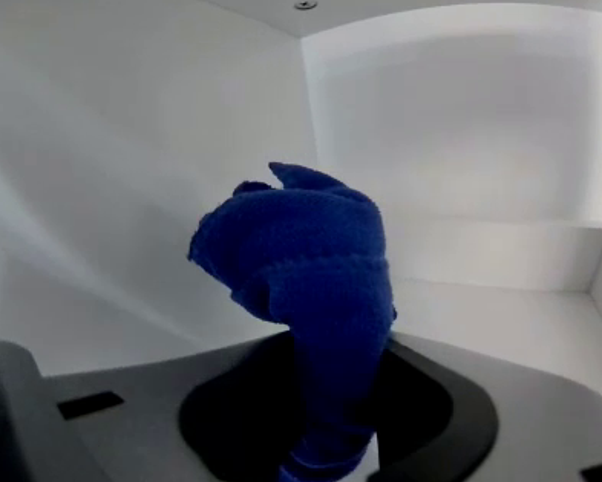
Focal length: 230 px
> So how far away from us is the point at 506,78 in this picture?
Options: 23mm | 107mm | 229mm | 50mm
107mm
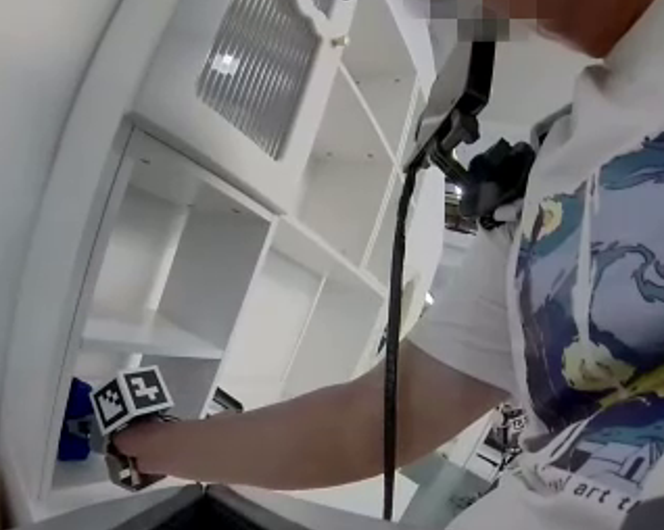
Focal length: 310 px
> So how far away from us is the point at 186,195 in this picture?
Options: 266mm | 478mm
478mm
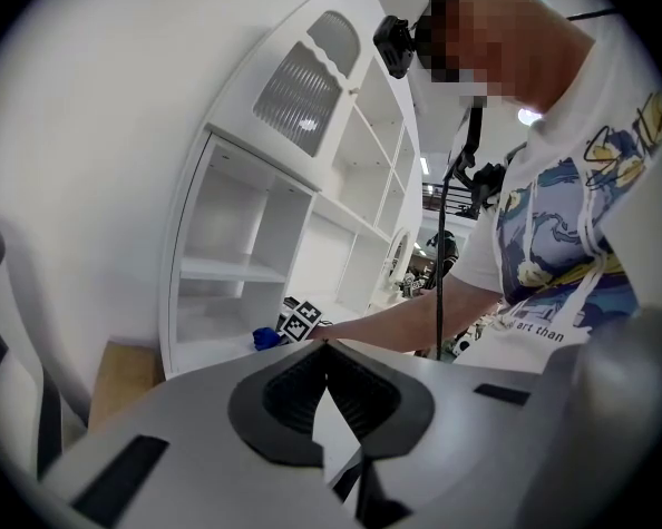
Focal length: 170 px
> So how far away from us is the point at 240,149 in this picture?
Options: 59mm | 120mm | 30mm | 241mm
241mm
